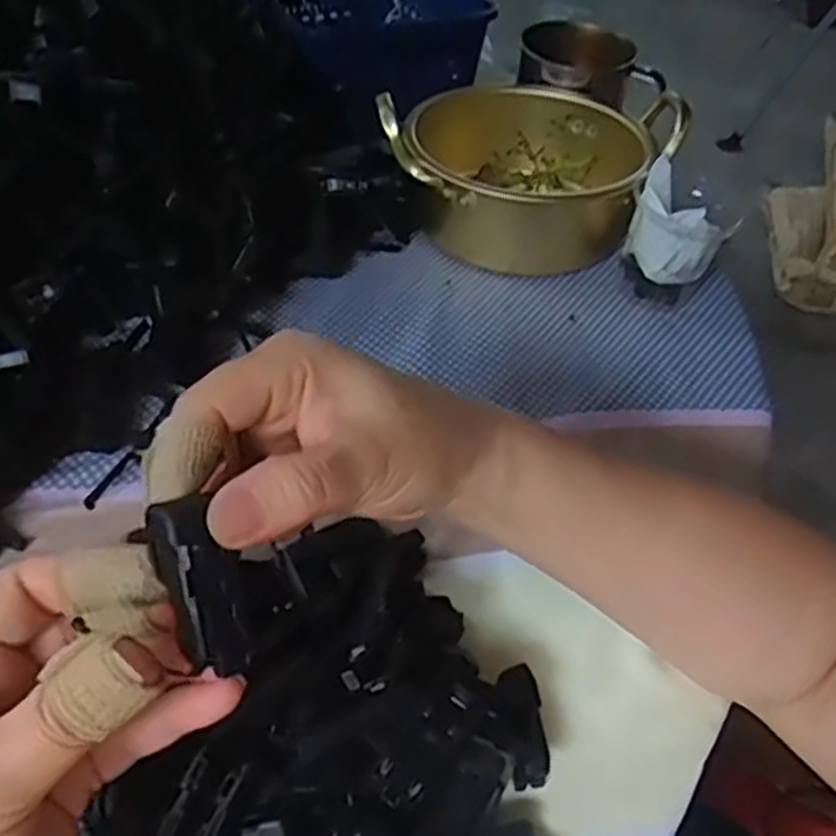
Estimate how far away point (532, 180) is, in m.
0.55
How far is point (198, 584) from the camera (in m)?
0.22
